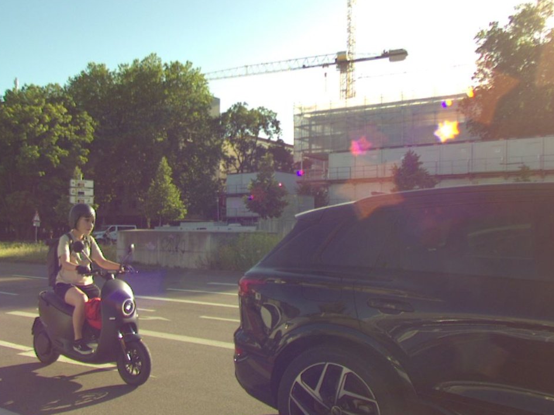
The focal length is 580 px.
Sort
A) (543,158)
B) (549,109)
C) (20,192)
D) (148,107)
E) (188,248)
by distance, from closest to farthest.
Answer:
(188,248) < (543,158) < (549,109) < (20,192) < (148,107)

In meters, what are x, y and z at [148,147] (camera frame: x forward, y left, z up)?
(72.38, 16.33, 7.39)

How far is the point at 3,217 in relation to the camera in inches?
2431

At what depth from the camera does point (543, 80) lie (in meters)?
54.3

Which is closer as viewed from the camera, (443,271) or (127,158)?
(443,271)

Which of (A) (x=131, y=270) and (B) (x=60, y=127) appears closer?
(A) (x=131, y=270)

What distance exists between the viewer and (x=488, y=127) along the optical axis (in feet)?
209

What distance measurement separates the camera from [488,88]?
63377mm

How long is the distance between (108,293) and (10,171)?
6270 cm

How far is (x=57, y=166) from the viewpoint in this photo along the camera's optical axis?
60.2 m

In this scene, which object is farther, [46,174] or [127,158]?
[127,158]

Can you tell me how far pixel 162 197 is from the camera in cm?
3997

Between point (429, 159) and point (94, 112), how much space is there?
3956 centimetres

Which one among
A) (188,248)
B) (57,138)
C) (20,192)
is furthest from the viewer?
(20,192)

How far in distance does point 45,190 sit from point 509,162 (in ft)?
143

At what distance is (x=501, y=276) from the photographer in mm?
3142

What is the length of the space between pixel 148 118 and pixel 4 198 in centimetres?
2229

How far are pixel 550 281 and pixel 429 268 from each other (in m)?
0.56

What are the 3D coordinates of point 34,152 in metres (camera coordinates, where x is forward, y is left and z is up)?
(56.36, 24.65, 5.43)

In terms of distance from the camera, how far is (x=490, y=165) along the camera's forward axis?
160 feet

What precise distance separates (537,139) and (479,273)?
48.0 meters

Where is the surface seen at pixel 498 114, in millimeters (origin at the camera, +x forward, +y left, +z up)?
(64796, -22460, 9366)

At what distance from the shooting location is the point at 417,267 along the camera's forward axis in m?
3.32
